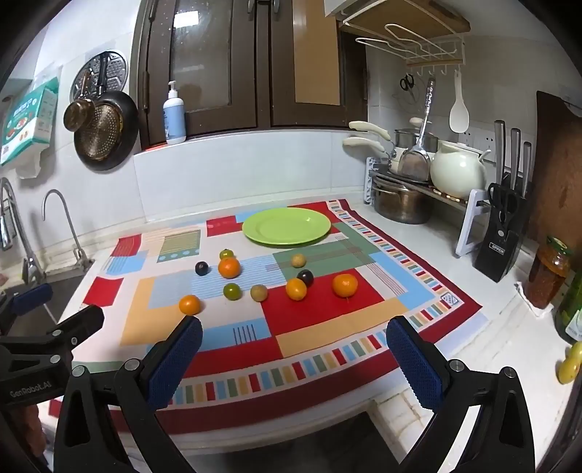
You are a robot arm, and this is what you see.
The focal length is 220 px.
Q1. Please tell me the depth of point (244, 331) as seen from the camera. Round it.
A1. Approximately 29cm.

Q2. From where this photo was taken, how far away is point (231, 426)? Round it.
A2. The camera is 17cm from point (231, 426).

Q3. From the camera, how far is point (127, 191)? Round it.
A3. Roughly 49cm from the viewpoint.

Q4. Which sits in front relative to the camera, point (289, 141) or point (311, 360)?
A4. Point (311, 360) is nearer the lens.

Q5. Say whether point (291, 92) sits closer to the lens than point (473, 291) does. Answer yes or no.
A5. No.

